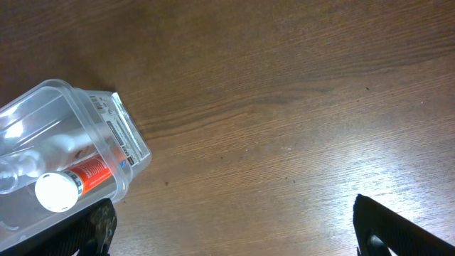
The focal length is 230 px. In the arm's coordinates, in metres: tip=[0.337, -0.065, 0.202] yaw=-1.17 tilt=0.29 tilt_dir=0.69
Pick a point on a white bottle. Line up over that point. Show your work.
White bottle: pixel (67, 148)
Going straight down, the gripper lands at: (240, 129)
Offset right in the image ≈ -0.168 m
Offset up in the image ≈ -0.006 m
Image right, in the arm's axes = (cos(yaw), sin(yaw)) = (cos(-1.17), sin(-1.17)) = (0.390, -0.921)
Image up, in the arm's axes = (-sin(yaw), cos(yaw)) = (0.921, 0.390)
Move = offset right × image right + offset up × image up = -0.168 × (0.390, -0.921) + (-0.006) × (0.921, 0.390) = (-0.071, 0.152) m
New position = tip + move = (0.337, -0.065) + (-0.071, 0.152) = (0.266, 0.087) m
Distance to move = √((-0.071)² + 0.152²) = 0.168 m
Lined up before the move (within 0.02 m)? 0.168 ≥ 0.02, so no
